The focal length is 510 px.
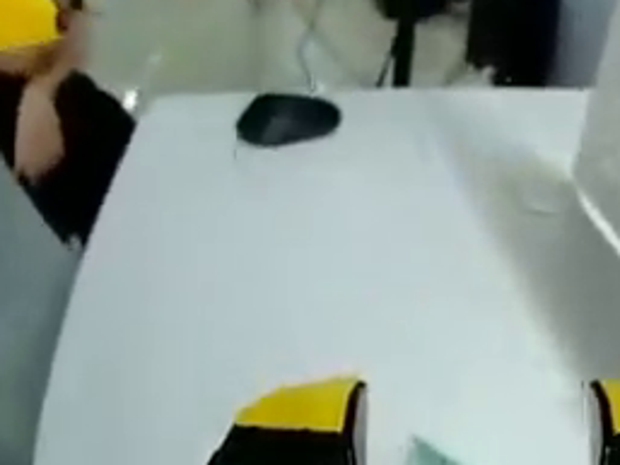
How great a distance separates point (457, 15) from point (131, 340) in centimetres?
355.0

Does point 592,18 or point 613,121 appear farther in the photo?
point 592,18

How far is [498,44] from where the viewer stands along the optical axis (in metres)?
2.357

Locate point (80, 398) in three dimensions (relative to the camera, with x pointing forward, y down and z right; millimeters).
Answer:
(260, 95, -135)

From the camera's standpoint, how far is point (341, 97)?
545 mm

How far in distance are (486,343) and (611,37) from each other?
23.9 cm

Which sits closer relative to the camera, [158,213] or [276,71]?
[158,213]

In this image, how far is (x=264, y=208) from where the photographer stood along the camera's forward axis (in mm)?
391

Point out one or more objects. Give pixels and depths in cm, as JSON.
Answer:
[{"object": "table", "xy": [300, 273], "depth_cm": 33.5}]

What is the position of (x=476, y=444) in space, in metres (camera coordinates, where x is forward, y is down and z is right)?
(0.231, 0.108, 0.074)

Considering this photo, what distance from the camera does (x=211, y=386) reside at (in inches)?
10.58

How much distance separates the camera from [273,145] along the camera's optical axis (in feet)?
1.513

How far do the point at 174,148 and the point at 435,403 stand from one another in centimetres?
32.8

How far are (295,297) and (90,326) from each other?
0.135 meters

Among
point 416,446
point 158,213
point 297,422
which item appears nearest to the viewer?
point 297,422

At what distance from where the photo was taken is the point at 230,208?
0.394 m

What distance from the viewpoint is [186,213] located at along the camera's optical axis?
0.389 meters

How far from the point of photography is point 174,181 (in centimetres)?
42.2
